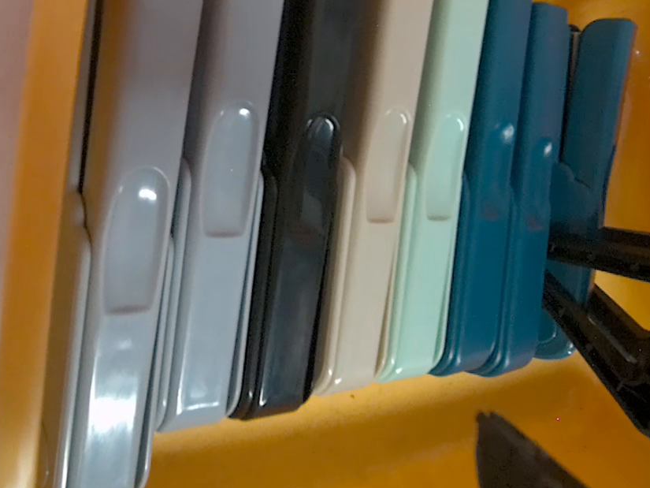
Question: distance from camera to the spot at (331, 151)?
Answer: 0.16 metres.

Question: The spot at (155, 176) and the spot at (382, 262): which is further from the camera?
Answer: The spot at (382, 262).

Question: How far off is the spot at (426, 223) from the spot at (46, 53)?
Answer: 0.14 metres.

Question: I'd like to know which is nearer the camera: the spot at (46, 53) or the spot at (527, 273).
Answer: The spot at (46, 53).

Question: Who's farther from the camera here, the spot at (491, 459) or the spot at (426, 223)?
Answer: The spot at (426, 223).

